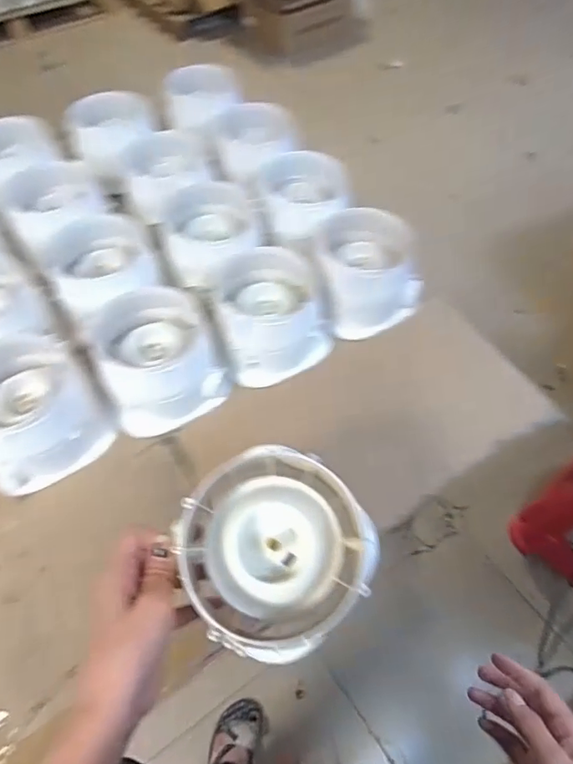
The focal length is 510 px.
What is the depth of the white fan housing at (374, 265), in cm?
65.2
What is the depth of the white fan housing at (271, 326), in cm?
61.7
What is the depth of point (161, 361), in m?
0.54
